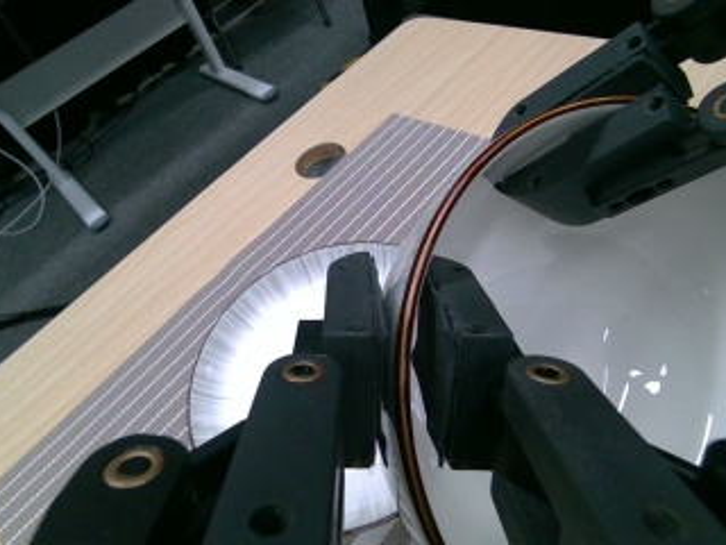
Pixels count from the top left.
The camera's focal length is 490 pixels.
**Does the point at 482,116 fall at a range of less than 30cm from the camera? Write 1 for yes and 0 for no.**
0

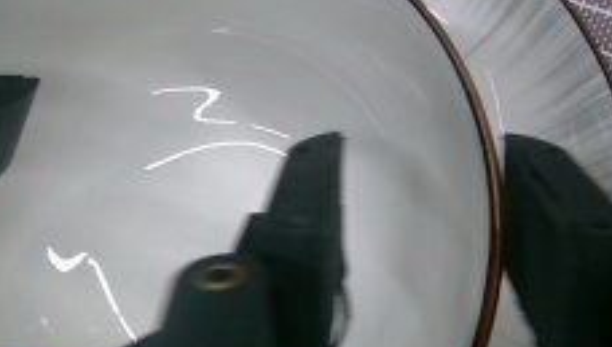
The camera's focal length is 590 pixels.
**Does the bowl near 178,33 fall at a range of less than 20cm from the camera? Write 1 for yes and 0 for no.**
1

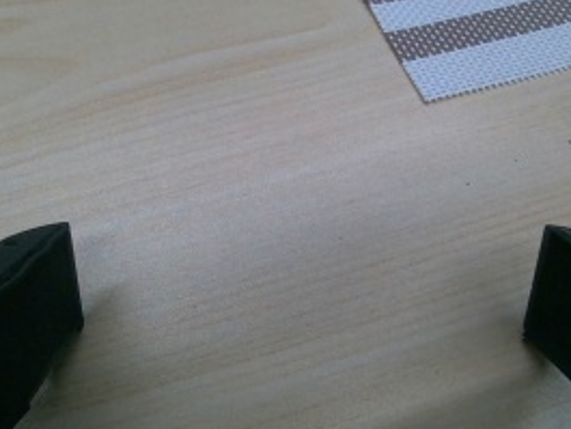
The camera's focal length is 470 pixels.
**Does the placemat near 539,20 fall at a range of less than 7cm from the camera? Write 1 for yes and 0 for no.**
0

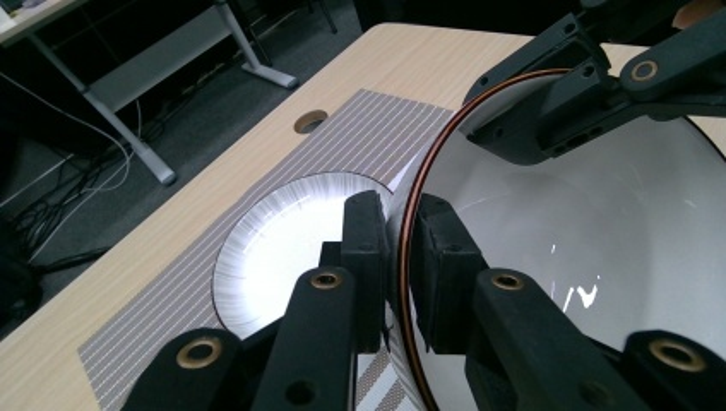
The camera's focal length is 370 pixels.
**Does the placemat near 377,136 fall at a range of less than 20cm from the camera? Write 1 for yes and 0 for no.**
0

